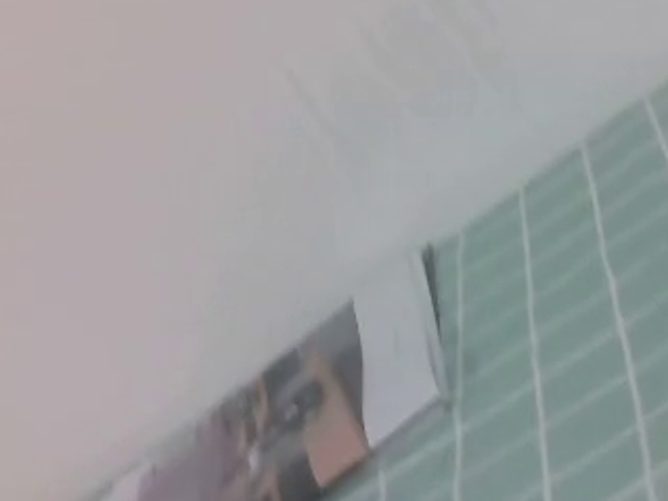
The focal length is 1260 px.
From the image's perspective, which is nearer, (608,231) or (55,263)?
(608,231)

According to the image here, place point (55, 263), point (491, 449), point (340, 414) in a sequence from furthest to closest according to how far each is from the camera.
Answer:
point (55, 263), point (340, 414), point (491, 449)

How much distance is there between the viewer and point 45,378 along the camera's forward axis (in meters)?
0.884

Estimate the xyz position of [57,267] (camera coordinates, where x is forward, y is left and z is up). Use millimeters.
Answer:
(845, 178, -12)

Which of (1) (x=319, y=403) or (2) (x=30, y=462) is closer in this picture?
(1) (x=319, y=403)

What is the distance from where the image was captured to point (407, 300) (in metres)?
0.757

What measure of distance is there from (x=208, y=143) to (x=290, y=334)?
0.464 ft

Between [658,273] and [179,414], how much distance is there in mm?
408

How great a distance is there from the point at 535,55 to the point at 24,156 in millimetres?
319

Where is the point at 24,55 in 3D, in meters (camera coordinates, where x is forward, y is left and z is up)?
(0.778, 0.181, 0.114)

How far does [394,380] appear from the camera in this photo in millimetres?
681

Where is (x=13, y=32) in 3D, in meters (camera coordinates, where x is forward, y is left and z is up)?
(0.771, 0.185, 0.126)

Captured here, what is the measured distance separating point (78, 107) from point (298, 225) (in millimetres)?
150

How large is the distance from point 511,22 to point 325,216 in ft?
0.563

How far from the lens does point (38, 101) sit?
2.597 feet

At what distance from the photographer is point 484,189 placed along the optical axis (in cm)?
80.2

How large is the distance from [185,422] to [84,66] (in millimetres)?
256

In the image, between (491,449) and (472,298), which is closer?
(491,449)

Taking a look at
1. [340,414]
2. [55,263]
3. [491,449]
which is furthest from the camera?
[55,263]

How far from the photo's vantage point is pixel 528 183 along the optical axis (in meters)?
0.798

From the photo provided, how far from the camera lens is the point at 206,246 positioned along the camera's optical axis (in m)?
0.831

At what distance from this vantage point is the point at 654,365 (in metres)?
0.533

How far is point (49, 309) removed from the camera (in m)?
0.860
